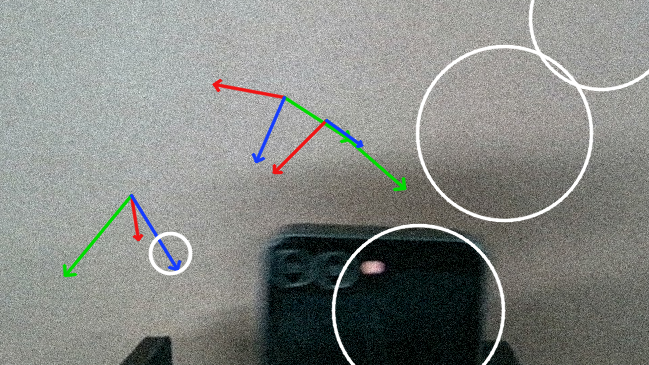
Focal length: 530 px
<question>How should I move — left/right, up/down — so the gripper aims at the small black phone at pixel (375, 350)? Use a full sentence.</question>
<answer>Centering the claw on the small black phone at pixel (375, 350) means moving it 1.5 cm right and 0.1 cm up.</answer>
